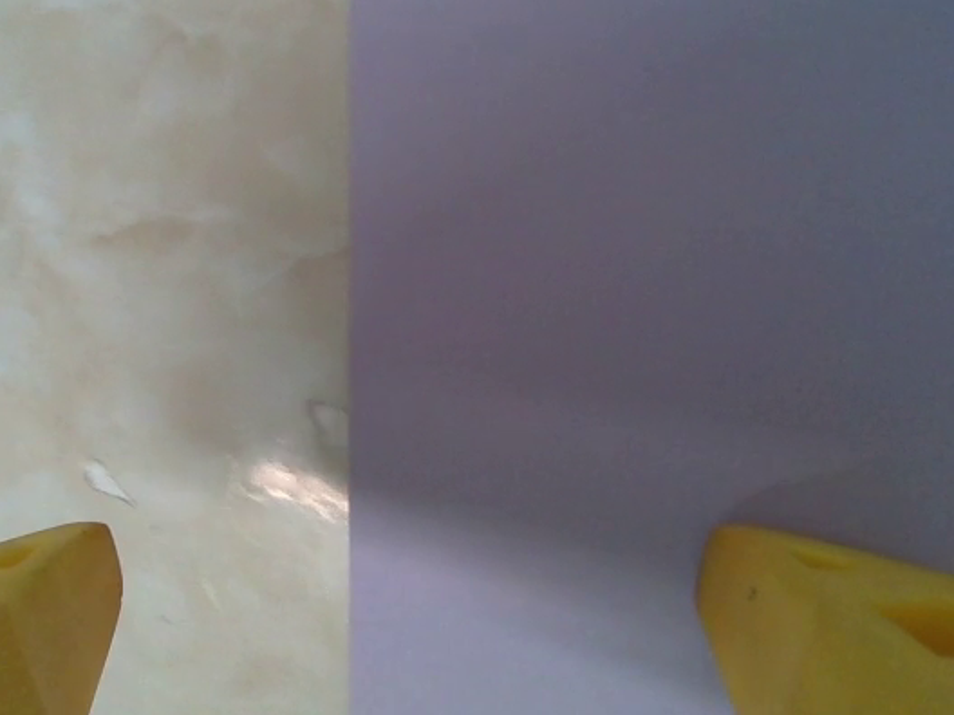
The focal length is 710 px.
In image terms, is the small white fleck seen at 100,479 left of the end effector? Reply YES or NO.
YES

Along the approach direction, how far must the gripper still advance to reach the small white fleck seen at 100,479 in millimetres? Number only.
35

